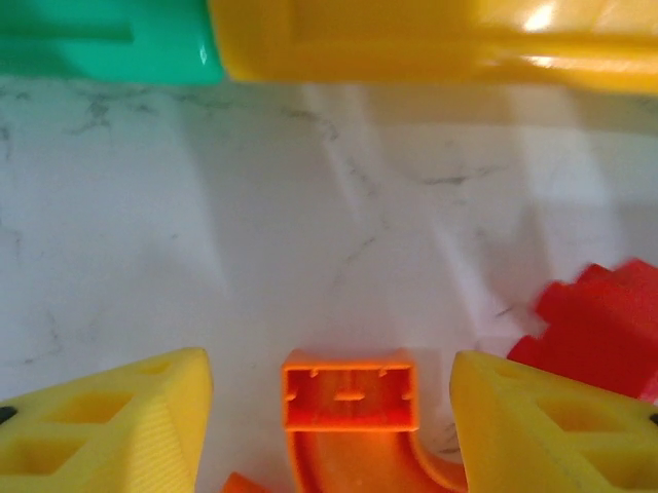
<question>Looking at this photo, what's the depth of pixel (250,437)?</question>
<answer>Approx. 112 millimetres.</answer>
<question>Checking: how far is pixel (644,336) from my camera right now?</question>
<answer>Approx. 83 millimetres.</answer>
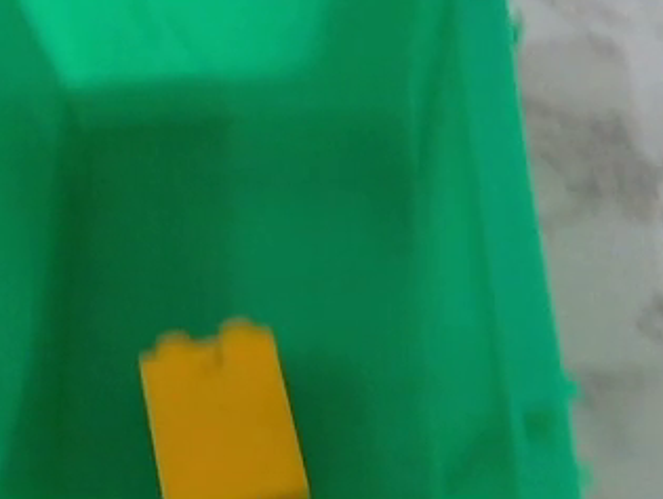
<question>Looking at this photo, what's the depth of pixel (297,407)?</question>
<answer>Approx. 215 millimetres.</answer>
<question>Checking: how far is pixel (428,333) from my camera right now?</question>
<answer>Approx. 219 millimetres.</answer>
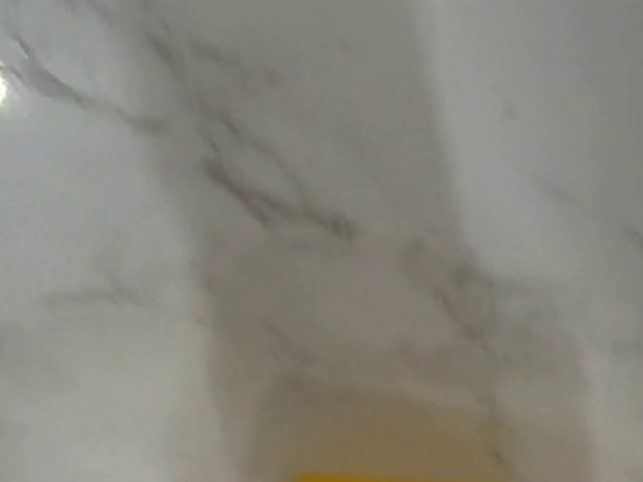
<question>Looking at this photo, what's the depth of pixel (134,41)?</question>
<answer>Approx. 137 millimetres.</answer>
<question>Checking: how far is pixel (392,146) from my camera right now?</question>
<answer>Approx. 133 millimetres.</answer>
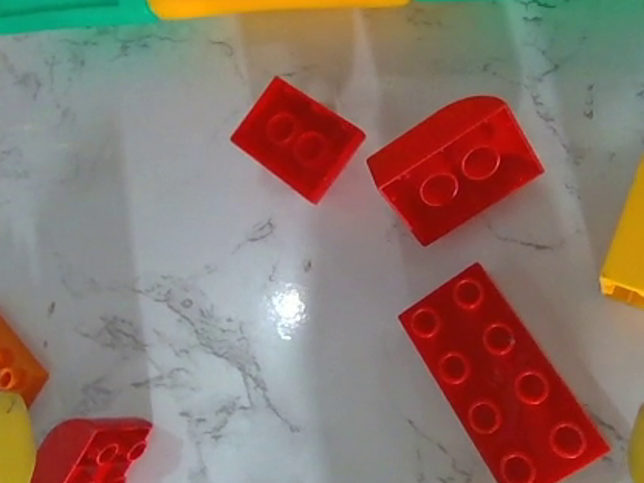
<question>Looking at this photo, what's the depth of pixel (10,20)?</question>
<answer>Approx. 310 millimetres.</answer>
<question>Checking: how far is pixel (53,177) from my camera right now?</question>
<answer>Approx. 315 millimetres.</answer>
